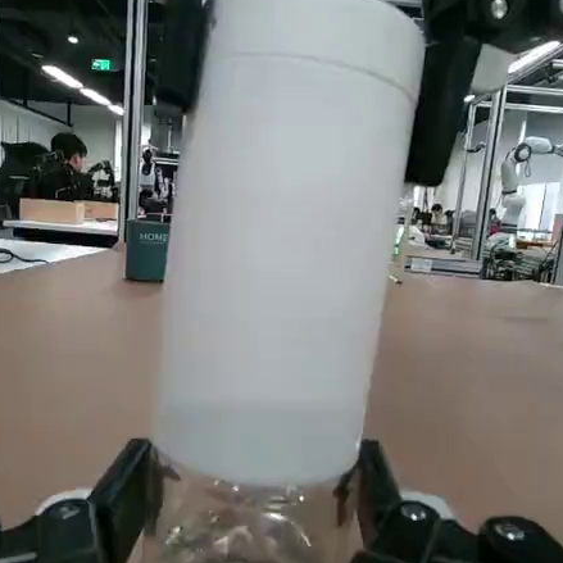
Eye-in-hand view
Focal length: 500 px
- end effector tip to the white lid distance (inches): 3
